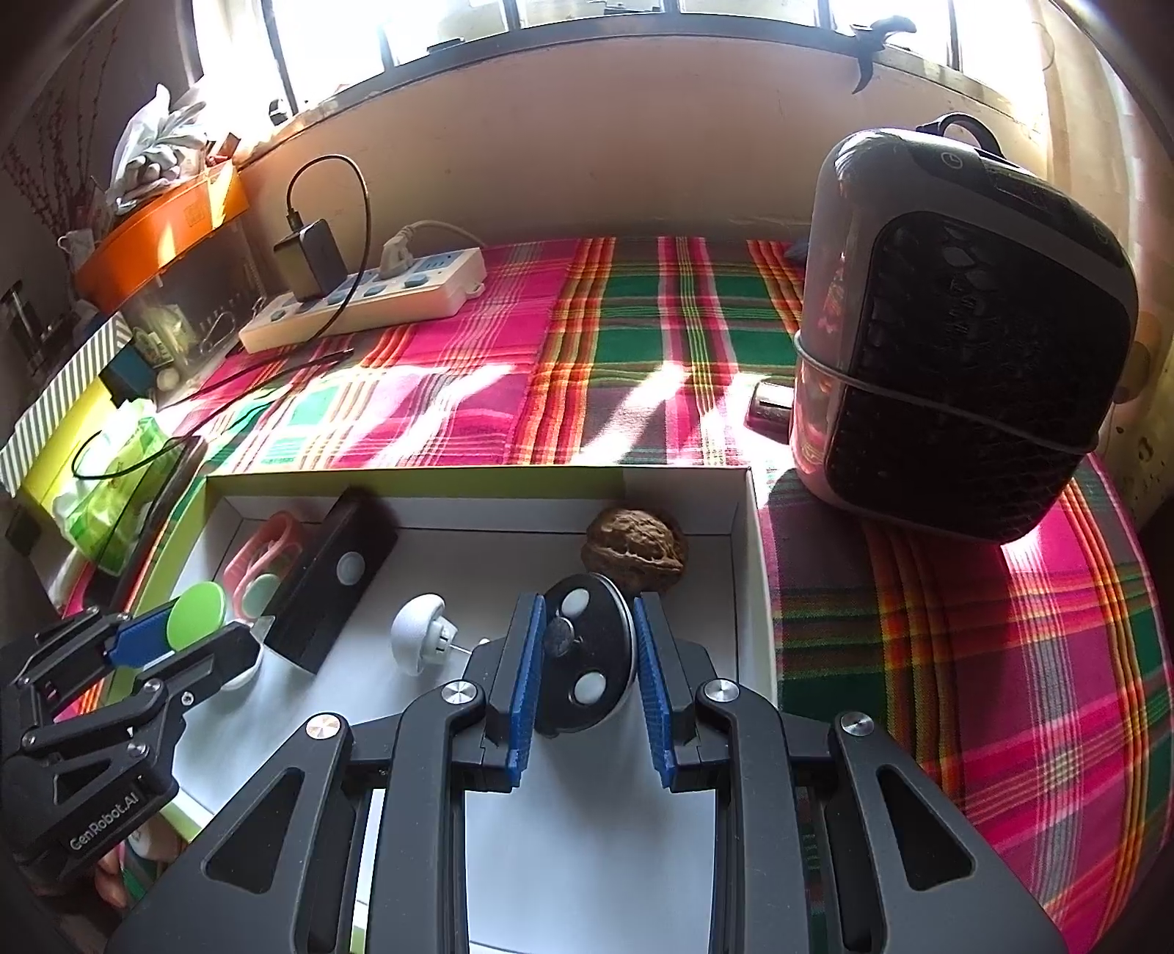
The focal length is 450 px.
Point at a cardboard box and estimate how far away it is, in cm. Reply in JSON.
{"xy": [588, 859], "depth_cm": 9.4}
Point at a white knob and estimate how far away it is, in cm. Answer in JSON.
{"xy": [422, 634], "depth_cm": 11.9}
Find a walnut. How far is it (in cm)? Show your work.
Location: (637, 548)
Edges: (584, 542), (685, 565)
Size in pixels = √((685 - 584)² + (565 - 542)²) = 104 px
True size ≈ 3.0 cm
Distance from the camera = focal length · true size / size in pixels = 450 · 3.0 / 104 = 13.0 cm
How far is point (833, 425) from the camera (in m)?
0.122
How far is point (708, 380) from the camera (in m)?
0.213
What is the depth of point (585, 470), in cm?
13.4
